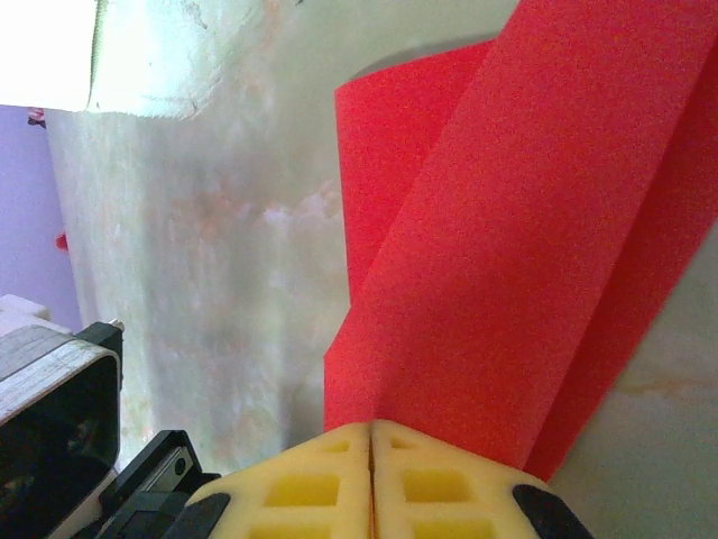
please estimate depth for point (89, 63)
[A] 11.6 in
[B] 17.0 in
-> A
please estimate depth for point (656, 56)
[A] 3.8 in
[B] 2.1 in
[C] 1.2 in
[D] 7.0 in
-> B
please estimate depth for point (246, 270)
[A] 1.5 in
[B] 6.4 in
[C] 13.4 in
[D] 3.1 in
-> B
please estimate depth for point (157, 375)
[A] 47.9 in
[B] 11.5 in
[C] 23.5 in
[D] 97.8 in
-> B
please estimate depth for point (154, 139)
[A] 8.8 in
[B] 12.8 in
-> A
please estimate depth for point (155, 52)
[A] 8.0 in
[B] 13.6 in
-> A
